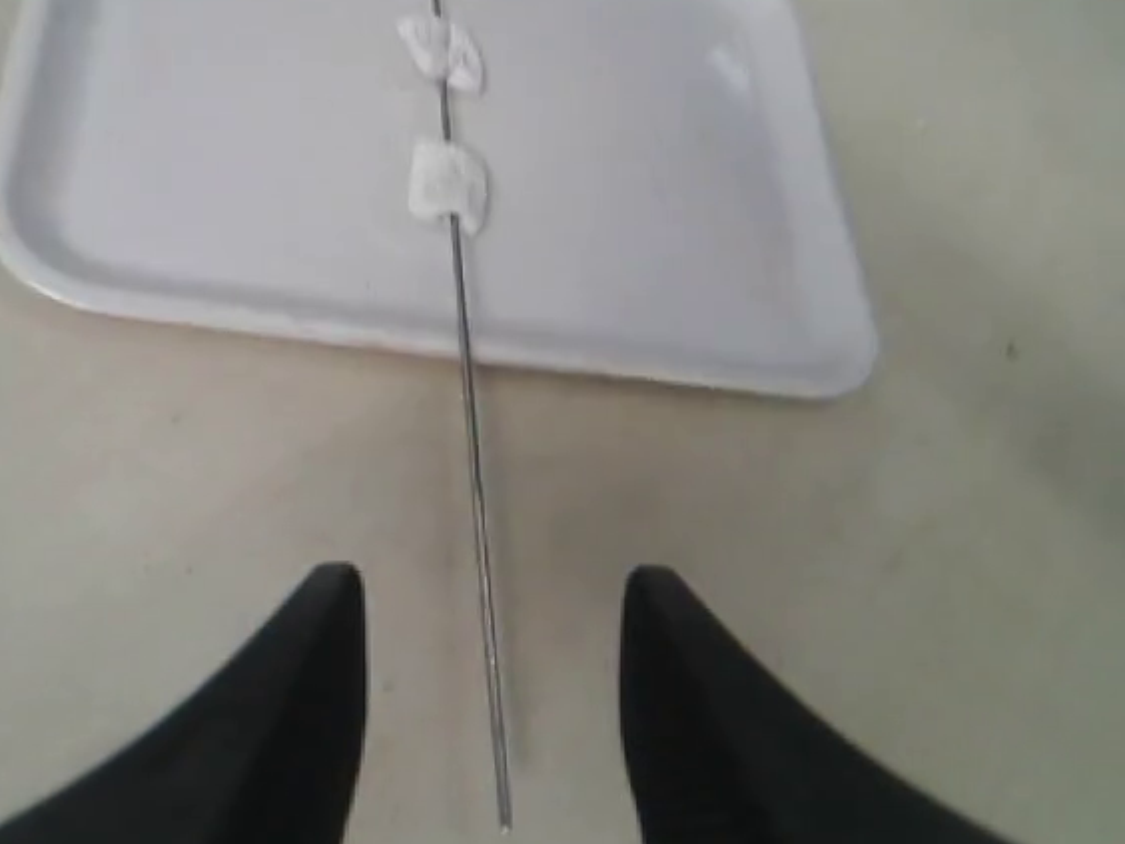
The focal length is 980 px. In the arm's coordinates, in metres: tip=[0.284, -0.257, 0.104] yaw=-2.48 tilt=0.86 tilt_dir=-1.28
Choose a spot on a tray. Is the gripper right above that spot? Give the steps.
Tray: at (214, 108)
Spot straight below the gripper: (295, 712)
Error right in the picture ≈ -0.034 m
Error up in the picture ≈ 0.155 m
Picture right, in the arm's axes = (cos(yaw), sin(yaw)) = (cos(-2.48), sin(-2.48)) = (-0.789, -0.614)
Picture up, in the arm's axes = (-sin(yaw), cos(yaw)) = (0.614, -0.789)
Move = error right × picture right + error up × picture up = -0.034 × (-0.789, -0.614) + 0.155 × (0.614, -0.789) = (0.122, -0.101) m
Goal = tip + move = (0.284, -0.257) + (0.122, -0.101) = (0.406, -0.358) m
Distance to move = √(0.122² + (-0.101)²) = 0.158 m
Lined up (within 0.02 m)? 0.158 ≥ 0.02, so no
